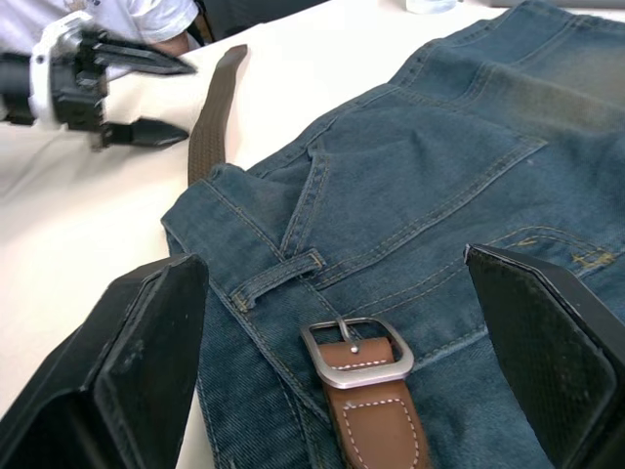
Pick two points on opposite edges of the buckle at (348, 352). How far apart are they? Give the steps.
Physical span ≈ 4.3 cm
Edge pixels: (312, 359), (406, 342)
Apparent span = √((406 - 312)² + (359 - 342)²) = 96 px
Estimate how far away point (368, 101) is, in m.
0.337
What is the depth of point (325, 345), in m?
0.169
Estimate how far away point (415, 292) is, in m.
0.200
